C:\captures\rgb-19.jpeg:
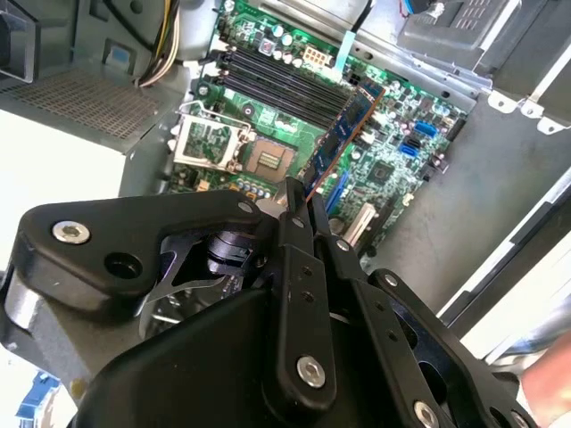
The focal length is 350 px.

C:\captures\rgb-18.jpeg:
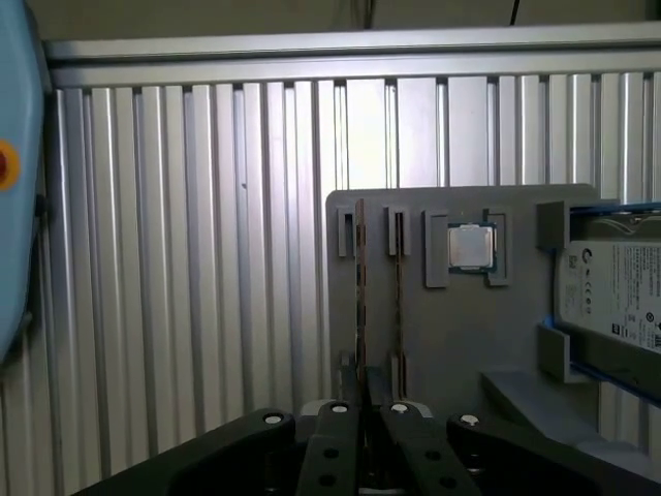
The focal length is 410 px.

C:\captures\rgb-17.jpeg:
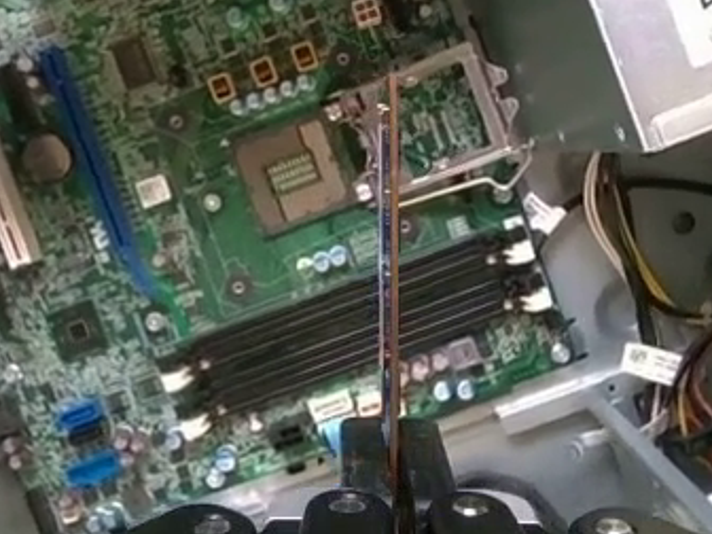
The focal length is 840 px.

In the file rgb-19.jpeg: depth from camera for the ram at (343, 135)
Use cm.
14 centimetres.
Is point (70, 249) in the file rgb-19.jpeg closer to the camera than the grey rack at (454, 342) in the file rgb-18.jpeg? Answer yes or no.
Yes.
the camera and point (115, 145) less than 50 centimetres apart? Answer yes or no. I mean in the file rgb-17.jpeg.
Yes.
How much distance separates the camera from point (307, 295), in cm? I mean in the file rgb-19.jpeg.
8 centimetres.
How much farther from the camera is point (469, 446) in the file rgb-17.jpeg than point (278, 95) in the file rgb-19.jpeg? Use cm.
7 centimetres.
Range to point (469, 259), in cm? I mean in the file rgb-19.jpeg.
28 centimetres.
